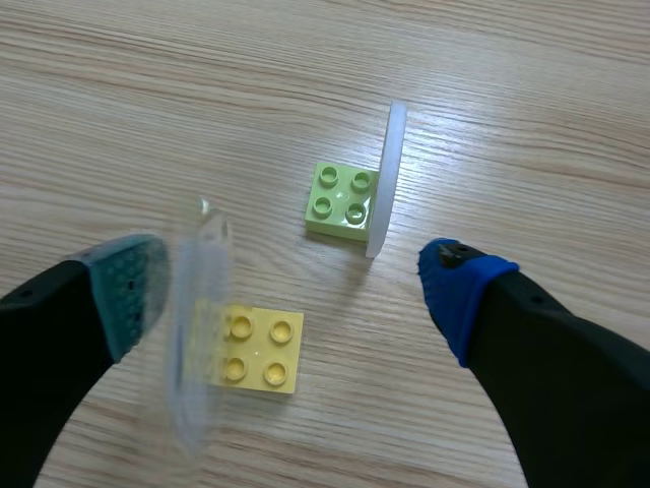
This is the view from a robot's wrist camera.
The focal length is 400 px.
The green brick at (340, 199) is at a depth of 0.197 m.
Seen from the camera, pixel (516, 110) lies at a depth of 0.238 m.
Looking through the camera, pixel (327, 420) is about 0.194 m away.
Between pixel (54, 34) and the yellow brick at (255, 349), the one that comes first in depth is the yellow brick at (255, 349).
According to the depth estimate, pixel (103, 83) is 0.231 m from the camera.
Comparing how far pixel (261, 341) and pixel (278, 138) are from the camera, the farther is pixel (278, 138).
